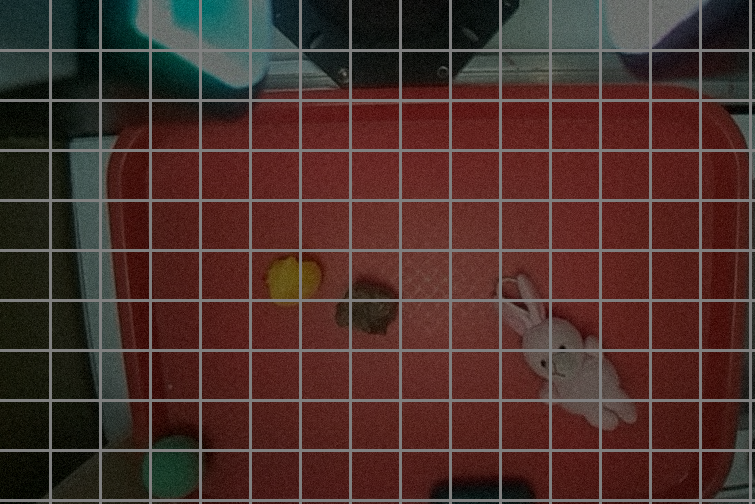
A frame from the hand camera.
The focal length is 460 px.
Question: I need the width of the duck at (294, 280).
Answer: about 0.035m

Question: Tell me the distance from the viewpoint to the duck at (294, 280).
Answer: about 0.281m

